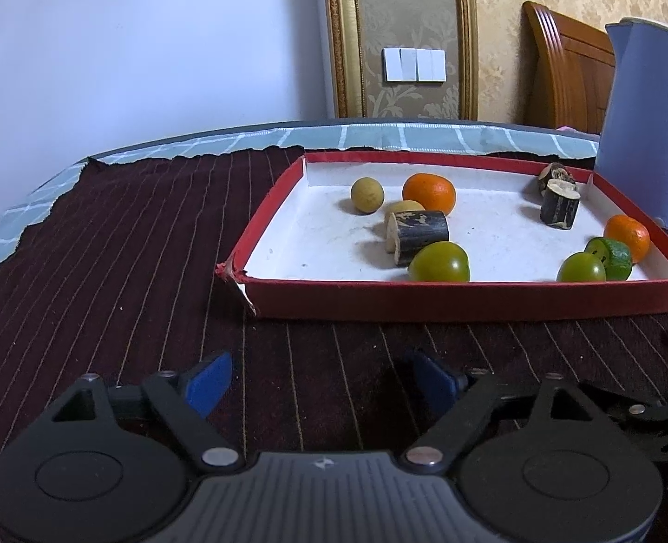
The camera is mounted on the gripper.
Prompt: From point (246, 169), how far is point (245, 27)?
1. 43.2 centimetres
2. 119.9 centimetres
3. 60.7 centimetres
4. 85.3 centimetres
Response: 3. 60.7 centimetres

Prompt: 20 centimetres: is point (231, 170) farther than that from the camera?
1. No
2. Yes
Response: 2. Yes

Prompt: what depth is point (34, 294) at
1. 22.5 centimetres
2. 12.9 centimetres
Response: 1. 22.5 centimetres

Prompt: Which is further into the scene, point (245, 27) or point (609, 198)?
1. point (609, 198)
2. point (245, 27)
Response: 2. point (245, 27)

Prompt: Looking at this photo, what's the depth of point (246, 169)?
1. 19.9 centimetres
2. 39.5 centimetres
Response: 2. 39.5 centimetres

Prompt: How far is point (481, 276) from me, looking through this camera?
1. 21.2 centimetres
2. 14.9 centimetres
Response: 1. 21.2 centimetres

